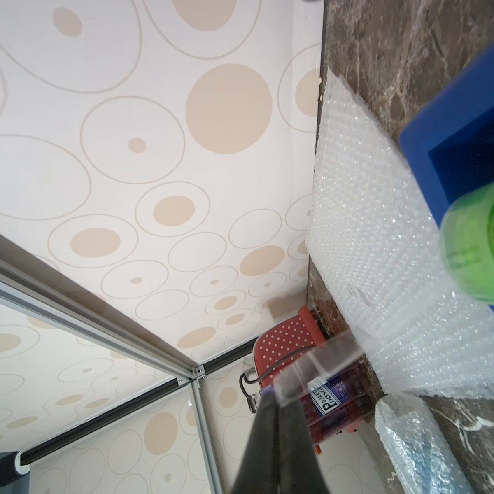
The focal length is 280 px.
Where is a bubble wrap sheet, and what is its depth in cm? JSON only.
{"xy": [427, 469], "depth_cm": 29.8}
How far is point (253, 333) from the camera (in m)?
0.928
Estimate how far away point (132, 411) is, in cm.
89.2
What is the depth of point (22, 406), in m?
0.626
